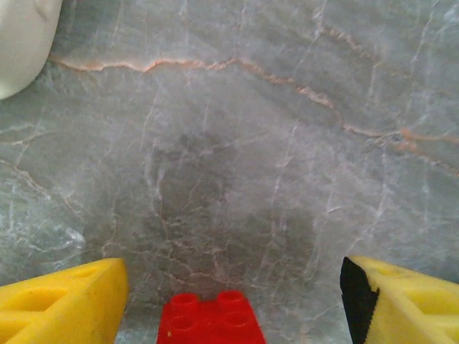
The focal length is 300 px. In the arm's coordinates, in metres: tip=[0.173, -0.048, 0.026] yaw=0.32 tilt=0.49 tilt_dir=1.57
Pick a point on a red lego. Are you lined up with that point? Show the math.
Red lego: pixel (210, 319)
Where the gripper would land: (222, 255)
Gap right in the image ~ -0.006 m
Gap up in the image ~ -0.015 m
Image right, in the arm's axes = (cos(yaw), sin(yaw)) = (cos(0.32), sin(0.32)) = (0.949, 0.315)
Image up, in the arm's axes = (-sin(yaw), cos(yaw)) = (-0.315, 0.949)
Move = gap right * image right + gap up * image up = -0.006 * (0.949, 0.315) + (-0.015) * (-0.315, 0.949) = (-0.001, -0.016) m
New position = tip + move = (0.173, -0.048) + (-0.001, -0.016) = (0.172, -0.064) m
Distance to move = sqrt((-0.001)**2 + (-0.016)**2) = 0.016 m
Lined up (within 0.02 m)? 0.016 < 0.02, so yes
